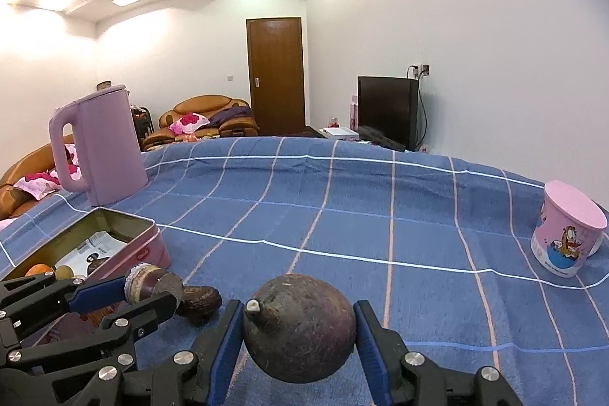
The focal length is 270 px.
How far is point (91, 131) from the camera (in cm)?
34.1
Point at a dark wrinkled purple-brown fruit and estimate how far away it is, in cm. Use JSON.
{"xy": [299, 325], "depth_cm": 9.1}
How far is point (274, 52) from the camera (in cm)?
349.2
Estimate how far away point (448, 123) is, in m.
1.203
